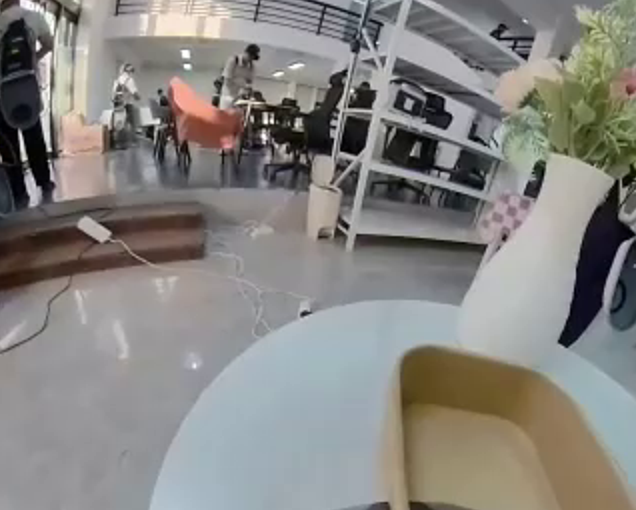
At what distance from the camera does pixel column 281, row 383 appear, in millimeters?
217
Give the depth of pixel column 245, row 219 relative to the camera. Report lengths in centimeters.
259.4
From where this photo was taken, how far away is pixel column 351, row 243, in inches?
93.6
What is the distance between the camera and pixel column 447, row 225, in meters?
2.939
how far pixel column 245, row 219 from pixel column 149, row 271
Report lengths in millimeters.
987
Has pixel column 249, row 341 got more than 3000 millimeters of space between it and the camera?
no
